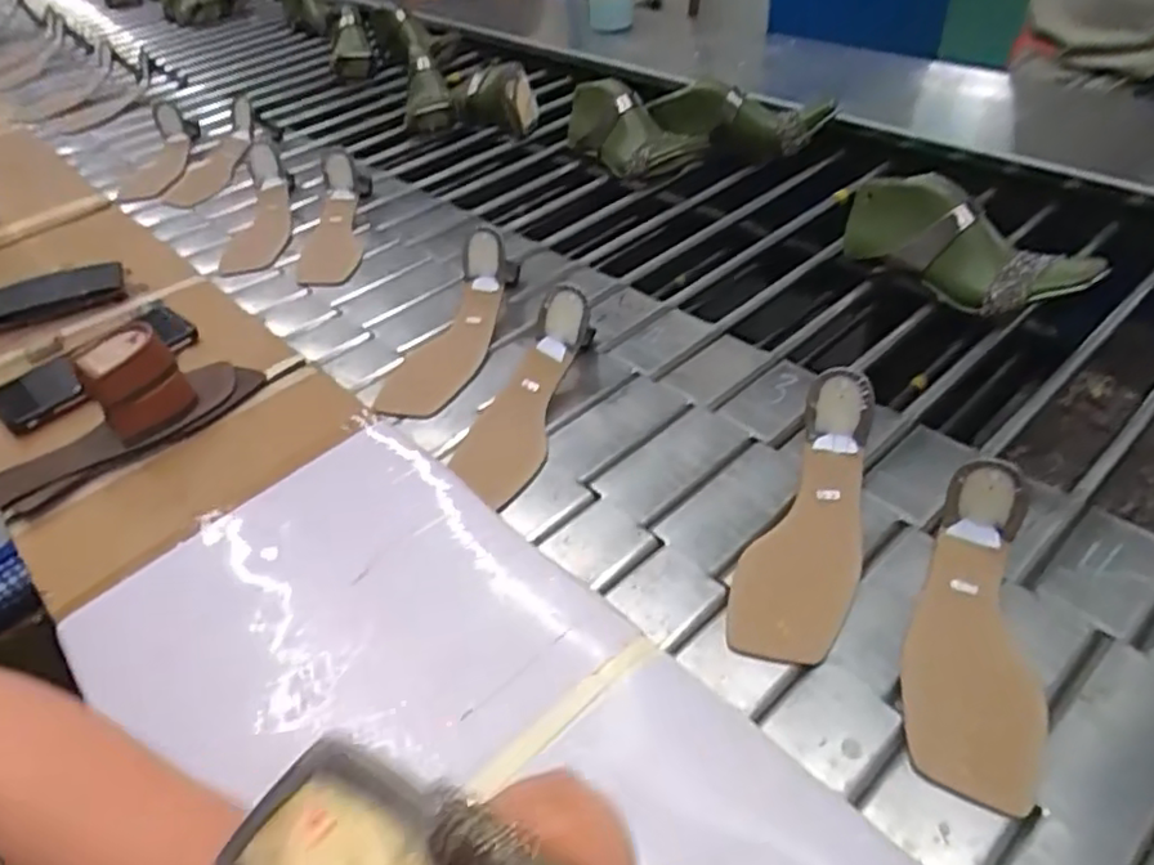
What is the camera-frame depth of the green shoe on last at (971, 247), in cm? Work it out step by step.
Edge pixels: (840, 191), (1062, 294)
Real size across the line of sight ≈ 22.7 cm
Size in pixels = sqrt((1062 - 840)^2 + (294 - 191)^2) = 245 px
Focal length ≈ 760 px
Depth = focal length * real size / size in pixels = 760 * 22.7 / 245 = 70.4 cm
